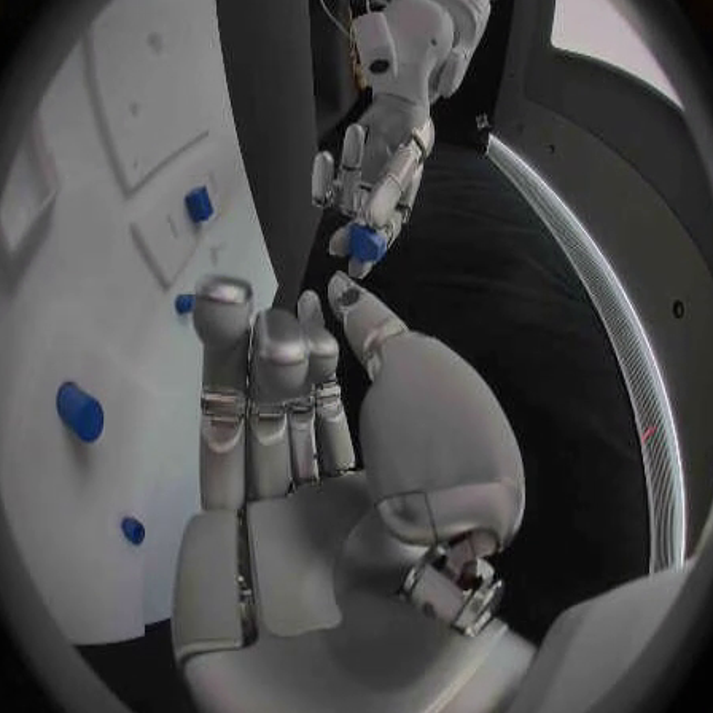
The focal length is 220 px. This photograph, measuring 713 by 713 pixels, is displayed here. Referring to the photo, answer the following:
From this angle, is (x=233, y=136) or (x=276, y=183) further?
(x=276, y=183)

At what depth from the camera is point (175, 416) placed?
14.6 centimetres

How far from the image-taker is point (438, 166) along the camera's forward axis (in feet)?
5.477

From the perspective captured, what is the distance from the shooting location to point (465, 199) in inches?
54.24

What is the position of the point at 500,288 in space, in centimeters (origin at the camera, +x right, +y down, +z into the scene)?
(75.3, -27.8, 95.3)

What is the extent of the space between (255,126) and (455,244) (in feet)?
3.827

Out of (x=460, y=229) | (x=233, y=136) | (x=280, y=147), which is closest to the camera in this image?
(x=233, y=136)

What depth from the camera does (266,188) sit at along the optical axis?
0.291 m

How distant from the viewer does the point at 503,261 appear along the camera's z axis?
3.472 feet

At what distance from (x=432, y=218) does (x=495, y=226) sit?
0.516 meters

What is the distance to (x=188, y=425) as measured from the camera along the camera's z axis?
0.533ft

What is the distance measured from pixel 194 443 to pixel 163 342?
0.087 metres

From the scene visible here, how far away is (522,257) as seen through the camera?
1103 mm

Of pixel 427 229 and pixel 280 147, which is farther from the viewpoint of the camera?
pixel 427 229

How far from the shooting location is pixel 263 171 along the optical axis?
26.9 centimetres

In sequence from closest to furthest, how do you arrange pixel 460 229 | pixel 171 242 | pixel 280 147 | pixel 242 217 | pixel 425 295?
pixel 171 242 → pixel 242 217 → pixel 280 147 → pixel 425 295 → pixel 460 229

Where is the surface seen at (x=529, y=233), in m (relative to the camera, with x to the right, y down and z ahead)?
(1.360, -0.765, 1.255)

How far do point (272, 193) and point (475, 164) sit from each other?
262.1 cm

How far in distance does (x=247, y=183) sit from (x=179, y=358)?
7.96 inches

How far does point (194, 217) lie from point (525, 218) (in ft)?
7.173

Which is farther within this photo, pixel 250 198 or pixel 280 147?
pixel 280 147

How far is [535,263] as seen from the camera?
108.6 centimetres

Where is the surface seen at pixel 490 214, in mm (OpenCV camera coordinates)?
(1032, -865, 1313)
